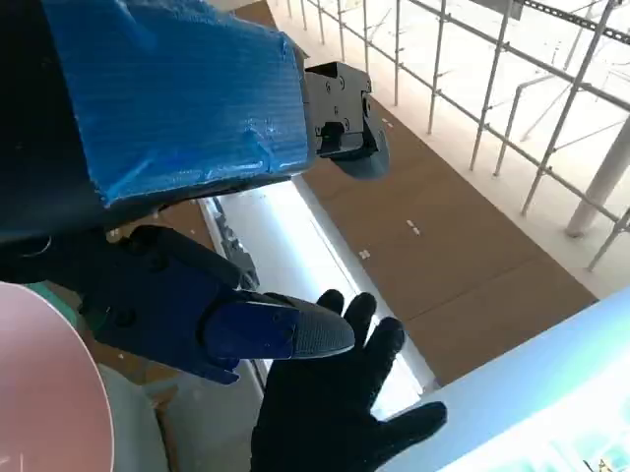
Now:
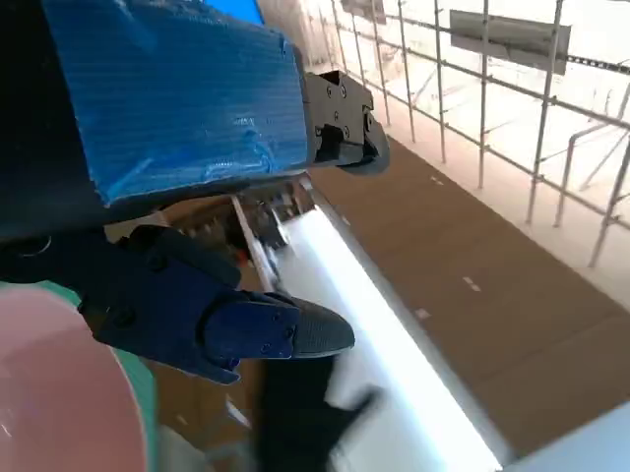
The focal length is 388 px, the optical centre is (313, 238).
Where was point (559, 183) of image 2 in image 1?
[502, 132]
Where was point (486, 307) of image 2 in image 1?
[425, 249]
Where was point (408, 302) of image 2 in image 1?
[352, 243]
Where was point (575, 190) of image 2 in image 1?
[516, 140]
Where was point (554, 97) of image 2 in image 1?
[507, 43]
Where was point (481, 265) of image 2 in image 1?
[424, 210]
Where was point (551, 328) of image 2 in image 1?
[481, 270]
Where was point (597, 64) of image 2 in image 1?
[551, 11]
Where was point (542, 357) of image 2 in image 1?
[471, 296]
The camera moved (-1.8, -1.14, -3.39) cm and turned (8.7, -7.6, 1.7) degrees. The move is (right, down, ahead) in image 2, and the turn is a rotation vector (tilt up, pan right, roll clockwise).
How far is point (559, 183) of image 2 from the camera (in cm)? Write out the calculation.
Match in image 1: (502, 132)
Lens distortion: small
With the camera's turn undone = (502, 132) rotated by (-8.7, 7.6, -1.7) degrees = (560, 181)
Parallax in y = 181 − 183 = -2 px, too small to triangulate
Depth ≈ 278.0 cm
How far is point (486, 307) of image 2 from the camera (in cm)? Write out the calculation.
Match in image 1: (425, 249)
Lens distortion: small
With the camera's turn undone = (425, 249) rotated by (-8.7, 7.6, -1.7) degrees = (487, 306)
Parallax in x = 487 − 486 = 1 px, too small to triangulate
Depth ≈ 224.7 cm
